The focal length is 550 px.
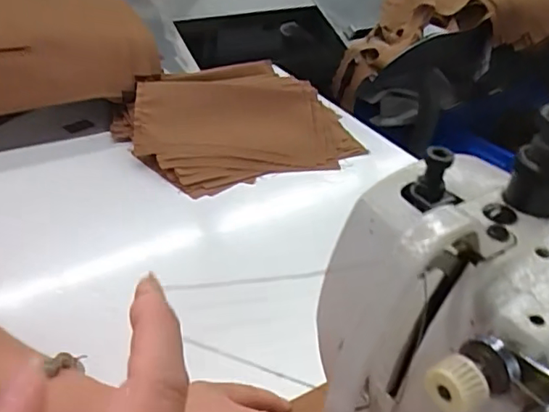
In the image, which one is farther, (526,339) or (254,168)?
(254,168)

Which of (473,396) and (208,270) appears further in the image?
(208,270)

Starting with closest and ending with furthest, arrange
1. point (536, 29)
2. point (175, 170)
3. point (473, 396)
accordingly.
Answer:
point (473, 396) → point (175, 170) → point (536, 29)

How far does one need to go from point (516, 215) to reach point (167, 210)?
0.434m

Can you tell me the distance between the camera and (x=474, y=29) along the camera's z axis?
3.532ft

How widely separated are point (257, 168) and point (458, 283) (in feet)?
1.406

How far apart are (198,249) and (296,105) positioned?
20.4cm

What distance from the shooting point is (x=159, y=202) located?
0.582 metres

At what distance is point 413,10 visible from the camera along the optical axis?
3.827 ft

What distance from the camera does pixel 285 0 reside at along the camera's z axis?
42.28 inches

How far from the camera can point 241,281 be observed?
24.90 inches

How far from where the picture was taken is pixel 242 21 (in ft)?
3.567

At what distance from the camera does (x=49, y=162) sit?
23.22 inches

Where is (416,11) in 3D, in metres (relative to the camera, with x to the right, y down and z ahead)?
(0.291, -0.399, 1.145)

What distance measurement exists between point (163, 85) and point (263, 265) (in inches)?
9.21

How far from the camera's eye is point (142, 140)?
0.585 metres

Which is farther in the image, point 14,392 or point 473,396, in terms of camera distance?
point 14,392

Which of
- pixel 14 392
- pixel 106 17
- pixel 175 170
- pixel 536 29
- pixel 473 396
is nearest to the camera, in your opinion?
pixel 473 396

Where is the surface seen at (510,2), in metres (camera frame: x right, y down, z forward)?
(0.447, -0.387, 1.068)

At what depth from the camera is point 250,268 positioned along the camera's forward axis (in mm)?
630

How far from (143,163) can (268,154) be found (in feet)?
0.443

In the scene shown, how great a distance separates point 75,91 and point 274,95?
0.747ft

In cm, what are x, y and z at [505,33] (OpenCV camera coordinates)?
(44.0, -33.0, 107.5)
